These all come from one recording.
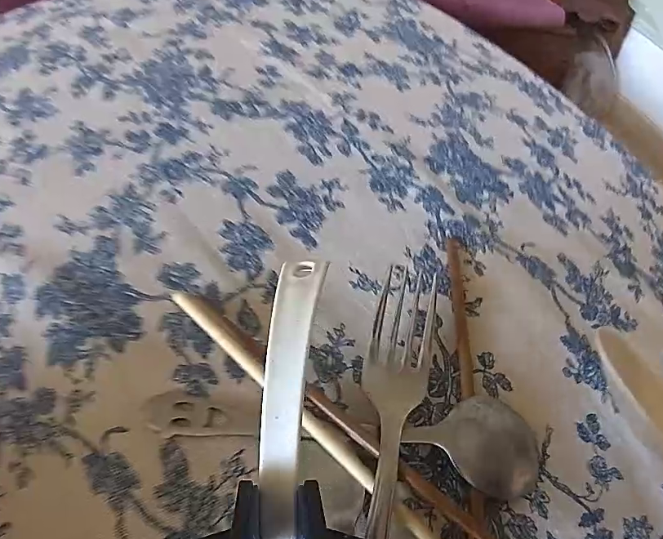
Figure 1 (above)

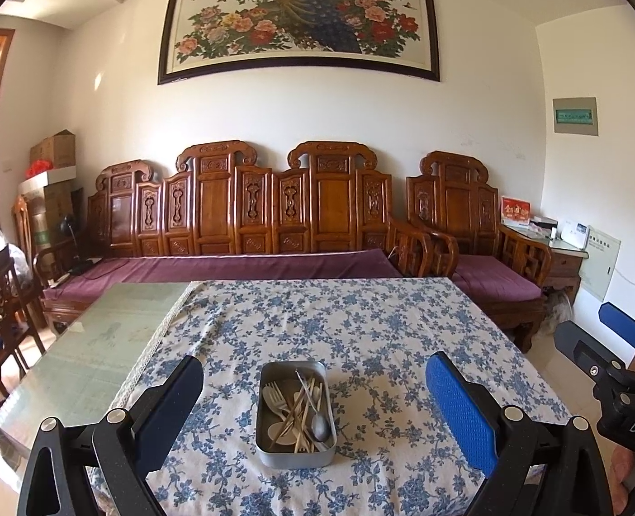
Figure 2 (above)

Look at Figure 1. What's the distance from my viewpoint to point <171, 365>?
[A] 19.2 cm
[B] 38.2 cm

A

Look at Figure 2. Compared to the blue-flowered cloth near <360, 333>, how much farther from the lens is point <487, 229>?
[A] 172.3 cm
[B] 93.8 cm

B

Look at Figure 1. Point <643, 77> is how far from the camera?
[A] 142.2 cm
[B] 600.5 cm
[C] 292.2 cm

A

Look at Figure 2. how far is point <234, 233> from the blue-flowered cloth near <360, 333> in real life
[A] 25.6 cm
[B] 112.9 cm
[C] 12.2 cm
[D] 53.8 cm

B

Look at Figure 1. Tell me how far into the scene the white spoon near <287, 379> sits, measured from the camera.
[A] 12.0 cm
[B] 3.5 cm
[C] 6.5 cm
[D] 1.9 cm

A

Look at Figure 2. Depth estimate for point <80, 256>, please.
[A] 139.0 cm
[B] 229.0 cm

A

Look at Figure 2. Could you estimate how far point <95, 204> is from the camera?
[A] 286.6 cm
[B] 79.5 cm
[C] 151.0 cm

C

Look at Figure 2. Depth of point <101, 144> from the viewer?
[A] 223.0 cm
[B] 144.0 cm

B

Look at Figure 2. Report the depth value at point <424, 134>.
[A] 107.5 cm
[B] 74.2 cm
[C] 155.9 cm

C

